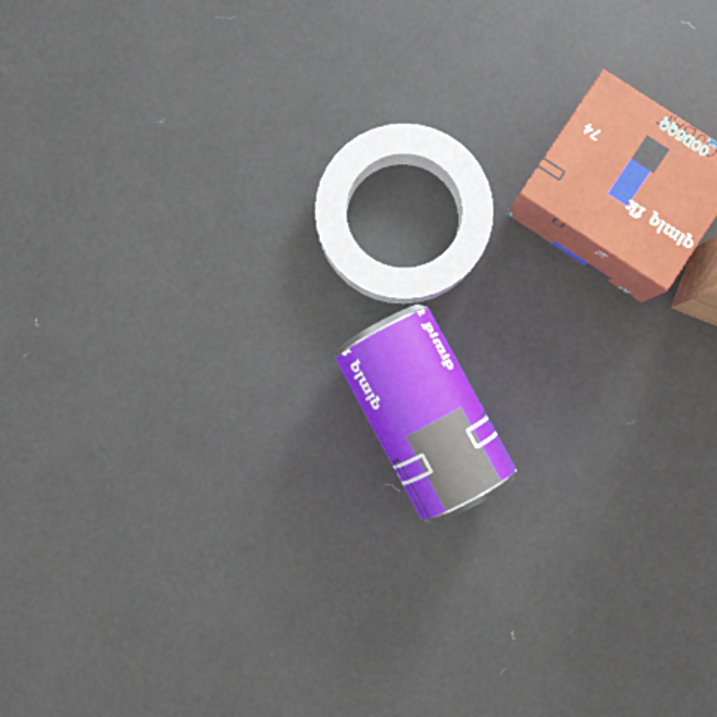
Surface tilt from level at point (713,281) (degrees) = 90
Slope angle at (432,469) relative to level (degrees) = 26
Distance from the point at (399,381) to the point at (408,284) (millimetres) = 77
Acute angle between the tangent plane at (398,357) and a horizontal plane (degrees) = 1
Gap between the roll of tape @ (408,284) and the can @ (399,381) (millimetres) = 7
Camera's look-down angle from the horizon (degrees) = 85
